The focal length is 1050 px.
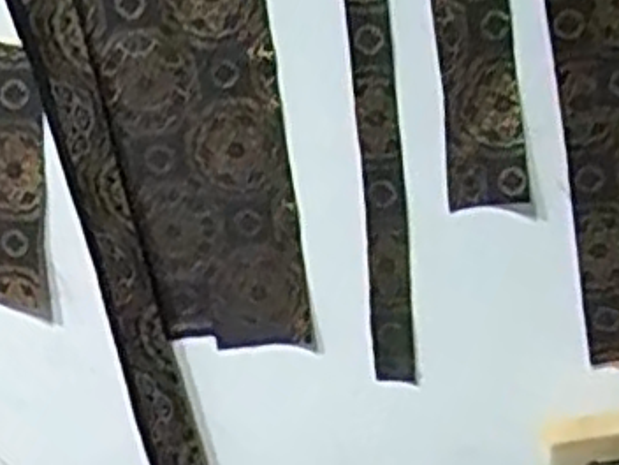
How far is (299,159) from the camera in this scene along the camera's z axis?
0.644 meters

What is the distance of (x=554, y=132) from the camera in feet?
2.085

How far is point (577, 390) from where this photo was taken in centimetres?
66.5

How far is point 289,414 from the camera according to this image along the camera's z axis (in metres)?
0.688

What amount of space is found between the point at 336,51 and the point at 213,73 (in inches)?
2.93

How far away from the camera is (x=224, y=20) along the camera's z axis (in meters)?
0.619

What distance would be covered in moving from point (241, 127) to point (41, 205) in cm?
13.9

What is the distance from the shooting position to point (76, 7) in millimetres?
617

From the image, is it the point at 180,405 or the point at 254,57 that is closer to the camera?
the point at 254,57

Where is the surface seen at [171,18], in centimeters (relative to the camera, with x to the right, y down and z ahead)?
(-8.2, -12.6, 62.3)

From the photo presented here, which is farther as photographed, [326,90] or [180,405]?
[180,405]

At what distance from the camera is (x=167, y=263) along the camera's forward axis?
66.5 cm

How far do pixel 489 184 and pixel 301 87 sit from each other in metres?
0.129

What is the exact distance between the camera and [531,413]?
25.94 inches

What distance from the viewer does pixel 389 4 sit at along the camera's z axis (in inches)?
23.92

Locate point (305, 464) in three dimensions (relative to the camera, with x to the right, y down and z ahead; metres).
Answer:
(-0.003, 0.152, 0.684)

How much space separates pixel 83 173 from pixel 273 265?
13.2 cm

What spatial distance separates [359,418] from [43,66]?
299mm

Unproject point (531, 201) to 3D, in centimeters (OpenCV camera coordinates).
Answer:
(13.7, -1.9, 64.3)

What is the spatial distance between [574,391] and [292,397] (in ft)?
0.595

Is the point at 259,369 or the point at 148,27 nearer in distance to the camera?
the point at 148,27
